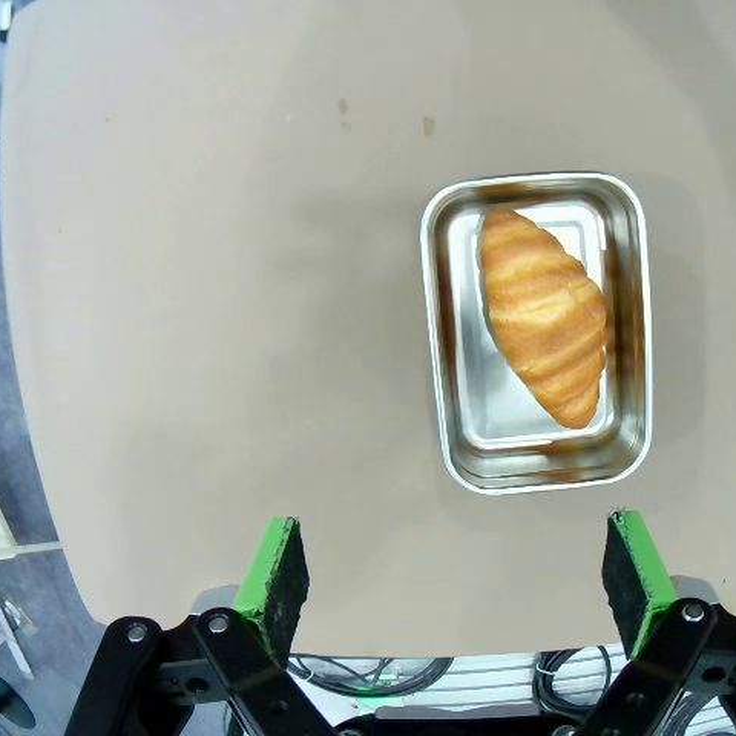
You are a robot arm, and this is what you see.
If someone slid the container @ (x=503, y=445) over to the bread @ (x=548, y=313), would it travel up or down in the frame?
Answer:
Up
Would the bread be narrow enough to fit between fingers spread 10 centimetres apart? True or false?
Answer:
True
left or right: which way must the container @ (x=503, y=445) shift to be centred horizontally in the frame?
Answer:
Left
